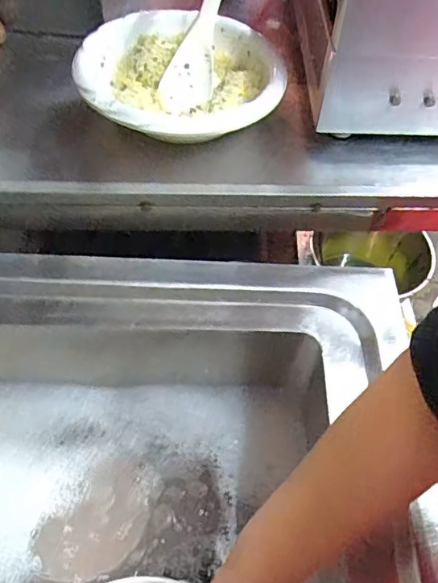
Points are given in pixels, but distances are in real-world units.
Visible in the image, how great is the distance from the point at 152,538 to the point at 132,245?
321 mm

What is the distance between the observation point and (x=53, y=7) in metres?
0.72

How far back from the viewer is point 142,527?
0.59 m

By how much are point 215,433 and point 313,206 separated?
29.0 cm

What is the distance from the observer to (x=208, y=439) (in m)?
0.63

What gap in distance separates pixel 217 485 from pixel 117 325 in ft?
0.71

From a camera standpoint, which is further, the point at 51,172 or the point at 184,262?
the point at 51,172

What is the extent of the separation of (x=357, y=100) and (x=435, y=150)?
0.12 meters

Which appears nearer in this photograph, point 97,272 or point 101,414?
point 97,272

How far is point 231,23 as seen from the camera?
2.178 ft

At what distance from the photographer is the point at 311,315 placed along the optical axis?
55.5cm

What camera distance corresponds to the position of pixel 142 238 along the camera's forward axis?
1.989 feet

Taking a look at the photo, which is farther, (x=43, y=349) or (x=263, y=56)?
(x=263, y=56)

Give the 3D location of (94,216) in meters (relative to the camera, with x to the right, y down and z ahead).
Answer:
(-0.133, -0.081, 0.579)

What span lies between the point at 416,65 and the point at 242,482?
0.50m

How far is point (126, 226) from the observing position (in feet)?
1.94

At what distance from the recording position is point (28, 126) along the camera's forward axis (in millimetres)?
689

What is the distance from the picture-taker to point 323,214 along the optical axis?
57.8 centimetres

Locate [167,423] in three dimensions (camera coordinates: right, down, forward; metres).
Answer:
(-0.061, 0.159, 0.646)

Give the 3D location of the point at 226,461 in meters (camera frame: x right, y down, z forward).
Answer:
(0.010, 0.197, 0.619)

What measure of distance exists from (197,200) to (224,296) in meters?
0.11
